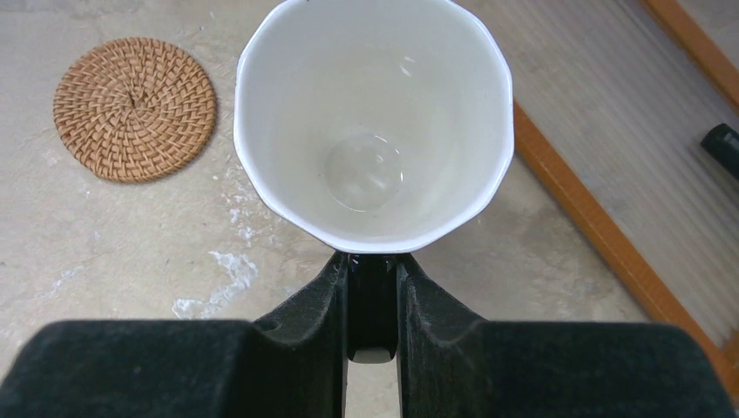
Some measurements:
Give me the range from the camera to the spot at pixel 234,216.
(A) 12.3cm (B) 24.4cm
(B)
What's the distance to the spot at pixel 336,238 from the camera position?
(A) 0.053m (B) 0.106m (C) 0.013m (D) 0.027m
(B)
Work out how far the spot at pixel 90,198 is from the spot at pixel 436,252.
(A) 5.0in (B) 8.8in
(B)
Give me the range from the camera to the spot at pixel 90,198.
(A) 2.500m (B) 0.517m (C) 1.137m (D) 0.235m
(D)
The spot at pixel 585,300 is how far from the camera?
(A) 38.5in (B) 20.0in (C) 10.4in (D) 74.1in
(C)
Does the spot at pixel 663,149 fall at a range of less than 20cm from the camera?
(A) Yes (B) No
(B)
